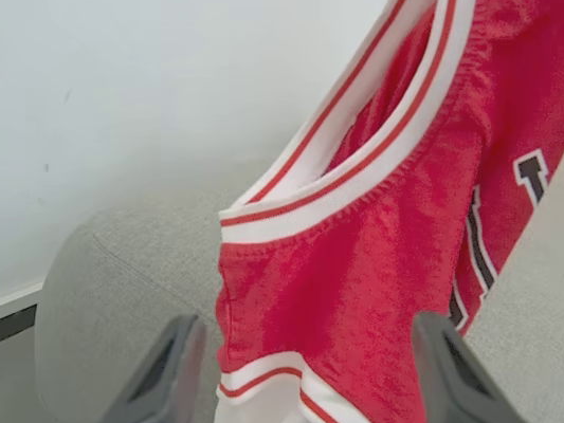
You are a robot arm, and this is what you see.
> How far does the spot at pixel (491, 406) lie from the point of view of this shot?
0.074 m
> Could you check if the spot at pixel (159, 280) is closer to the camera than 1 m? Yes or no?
Yes
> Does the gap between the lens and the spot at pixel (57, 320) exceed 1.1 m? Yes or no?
No
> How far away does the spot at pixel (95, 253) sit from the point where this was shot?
0.471 m
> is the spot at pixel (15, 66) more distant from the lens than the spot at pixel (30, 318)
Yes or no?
No
